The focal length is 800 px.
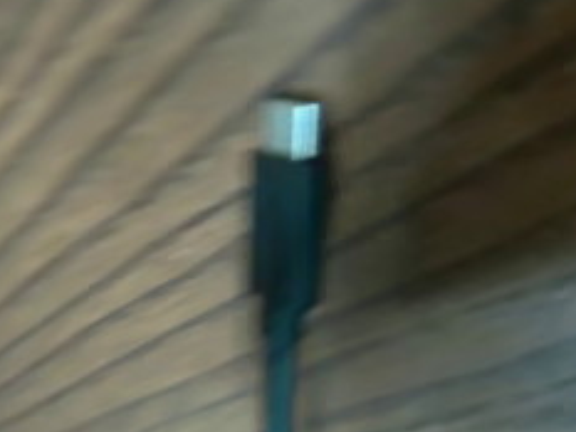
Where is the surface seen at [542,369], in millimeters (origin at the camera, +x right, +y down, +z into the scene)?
(34, 21, 110)

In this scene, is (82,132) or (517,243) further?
(82,132)

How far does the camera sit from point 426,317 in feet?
0.376

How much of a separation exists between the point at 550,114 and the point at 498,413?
46 millimetres

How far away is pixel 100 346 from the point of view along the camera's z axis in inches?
5.94

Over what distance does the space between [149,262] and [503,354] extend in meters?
0.059

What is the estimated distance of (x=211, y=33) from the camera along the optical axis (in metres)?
0.109

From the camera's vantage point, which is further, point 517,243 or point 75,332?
point 75,332

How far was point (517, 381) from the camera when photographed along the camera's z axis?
0.371 feet

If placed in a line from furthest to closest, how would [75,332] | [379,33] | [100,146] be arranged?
[75,332], [100,146], [379,33]

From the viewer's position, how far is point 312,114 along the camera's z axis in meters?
0.106

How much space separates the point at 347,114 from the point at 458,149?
0.015 meters

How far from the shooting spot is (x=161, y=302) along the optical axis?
13.8 centimetres

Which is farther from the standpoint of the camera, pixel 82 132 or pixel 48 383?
pixel 48 383

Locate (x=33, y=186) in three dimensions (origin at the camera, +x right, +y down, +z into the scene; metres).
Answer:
(-0.045, -0.005, 0.138)

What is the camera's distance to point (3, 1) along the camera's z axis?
0.401ft

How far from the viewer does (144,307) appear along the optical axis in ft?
0.460

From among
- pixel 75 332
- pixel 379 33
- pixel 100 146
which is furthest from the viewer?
pixel 75 332

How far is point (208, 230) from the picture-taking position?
12.5 cm

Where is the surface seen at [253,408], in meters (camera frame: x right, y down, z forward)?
(-0.006, 0.034, 0.140)

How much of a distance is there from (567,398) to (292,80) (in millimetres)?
57

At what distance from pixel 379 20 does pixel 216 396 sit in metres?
0.075
